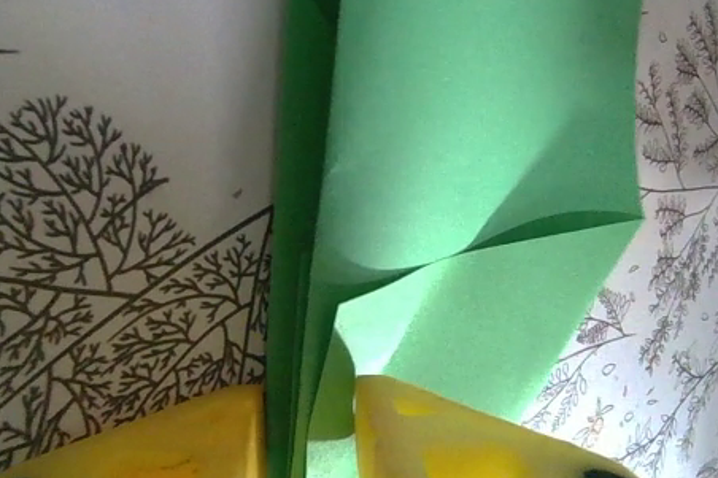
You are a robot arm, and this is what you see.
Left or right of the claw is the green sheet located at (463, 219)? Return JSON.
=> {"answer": "right"}
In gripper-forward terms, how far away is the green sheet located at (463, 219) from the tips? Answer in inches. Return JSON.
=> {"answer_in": 1.2}
